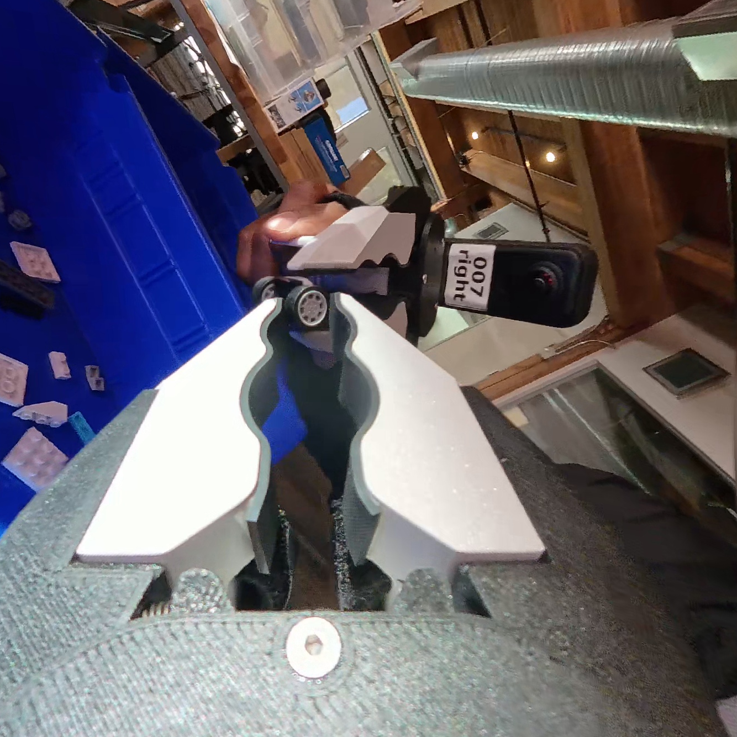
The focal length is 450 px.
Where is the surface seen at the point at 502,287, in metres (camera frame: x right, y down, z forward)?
(0.075, -0.049, 0.269)

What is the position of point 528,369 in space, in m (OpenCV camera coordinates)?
(1.573, -0.015, 4.758)

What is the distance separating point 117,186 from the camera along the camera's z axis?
10.07 inches

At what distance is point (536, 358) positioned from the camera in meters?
4.833

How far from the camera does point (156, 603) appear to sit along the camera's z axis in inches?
2.35

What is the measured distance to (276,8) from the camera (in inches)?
43.99

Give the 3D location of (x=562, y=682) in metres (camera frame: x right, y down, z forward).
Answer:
(0.020, 0.033, 0.053)

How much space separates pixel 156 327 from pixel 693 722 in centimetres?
28.1

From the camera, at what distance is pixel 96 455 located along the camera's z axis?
7.4 centimetres

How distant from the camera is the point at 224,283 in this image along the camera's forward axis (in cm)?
26.7

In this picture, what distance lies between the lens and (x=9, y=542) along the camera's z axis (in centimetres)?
6.0

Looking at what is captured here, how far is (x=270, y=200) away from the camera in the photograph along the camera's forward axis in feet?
4.920

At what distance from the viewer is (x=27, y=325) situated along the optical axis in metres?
0.225

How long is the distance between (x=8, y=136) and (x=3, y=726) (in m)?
0.339
